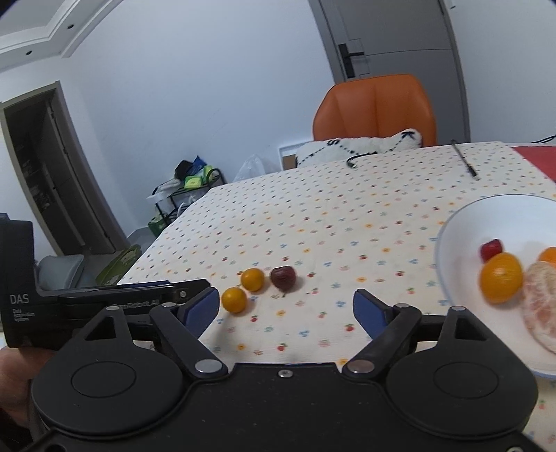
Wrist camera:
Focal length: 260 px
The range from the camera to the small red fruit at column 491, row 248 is 6.6 inches.
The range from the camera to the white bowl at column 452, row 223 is 7.8 inches.
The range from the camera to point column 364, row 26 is 46.6 inches.
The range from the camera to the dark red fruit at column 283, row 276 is 9.6 inches.
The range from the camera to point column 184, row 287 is 7.9 inches.
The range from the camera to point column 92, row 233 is 97.2 inches.
